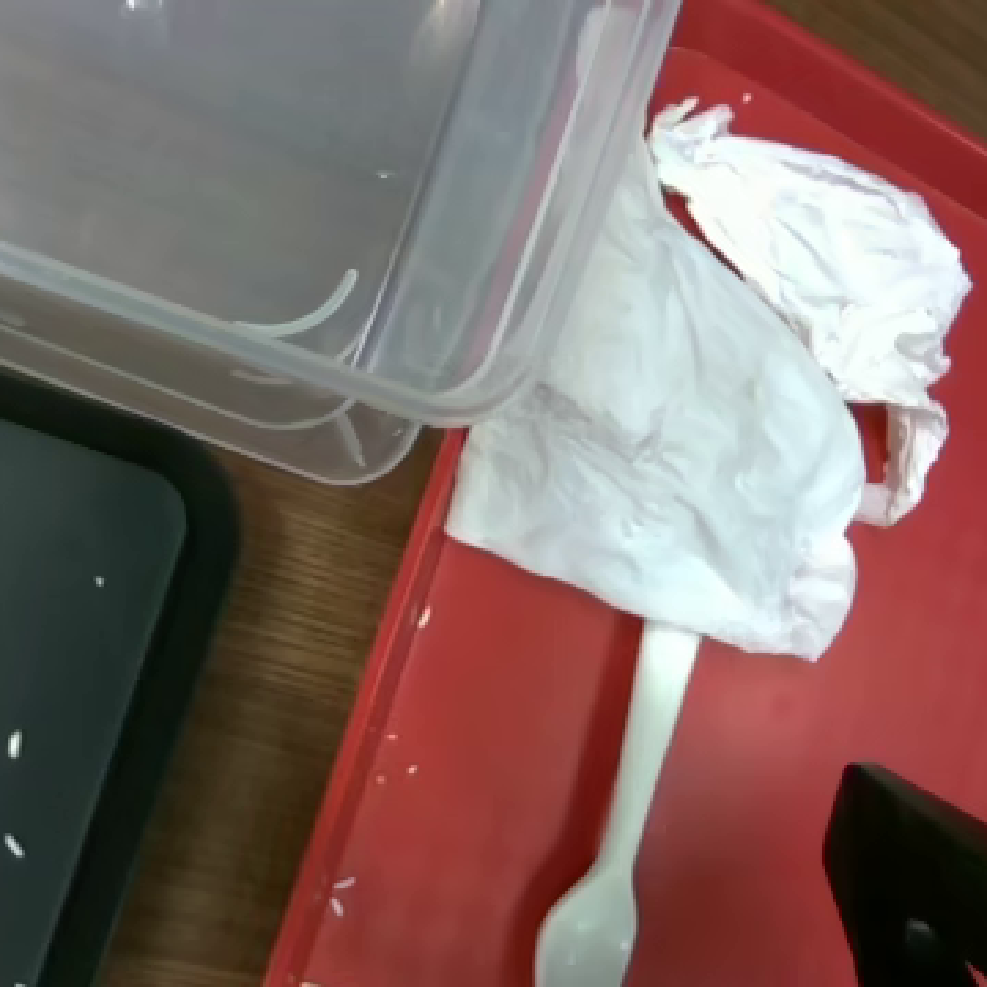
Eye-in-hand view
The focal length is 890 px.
Lining my fingers up with the red tray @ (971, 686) takes a sideways move of 0.211 meters to the right.
The forward distance from the fingertips along the gripper's axis to the red tray is 0.193 meters.
